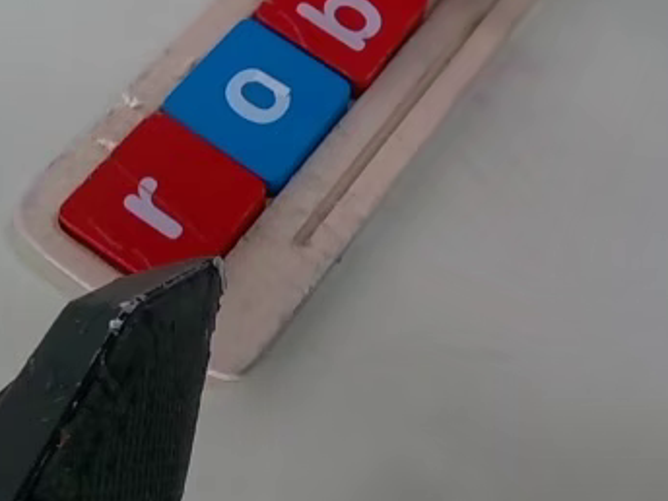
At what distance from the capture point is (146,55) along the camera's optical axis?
0.584 ft

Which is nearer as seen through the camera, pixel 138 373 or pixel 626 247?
pixel 138 373

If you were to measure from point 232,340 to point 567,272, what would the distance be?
76 millimetres

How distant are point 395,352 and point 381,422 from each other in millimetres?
15

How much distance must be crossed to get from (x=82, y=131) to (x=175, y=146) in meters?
0.021

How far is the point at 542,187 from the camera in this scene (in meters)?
0.178

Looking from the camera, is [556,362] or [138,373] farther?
[556,362]

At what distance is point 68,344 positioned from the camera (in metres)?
0.073

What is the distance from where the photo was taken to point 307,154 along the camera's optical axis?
172 millimetres

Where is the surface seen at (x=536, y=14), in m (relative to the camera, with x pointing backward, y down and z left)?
(-0.192, -0.061, -0.052)

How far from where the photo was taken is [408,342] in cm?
16.3

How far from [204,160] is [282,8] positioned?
0.141 feet

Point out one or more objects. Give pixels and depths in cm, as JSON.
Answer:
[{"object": "wooden tray", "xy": [437, 92], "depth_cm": 18.1}]

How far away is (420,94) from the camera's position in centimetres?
18.1

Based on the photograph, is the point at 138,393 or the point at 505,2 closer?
the point at 138,393

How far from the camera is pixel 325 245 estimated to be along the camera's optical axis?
0.167m

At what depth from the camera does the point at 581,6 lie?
0.636 feet

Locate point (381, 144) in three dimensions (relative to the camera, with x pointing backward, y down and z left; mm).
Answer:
(-176, -24, -11)
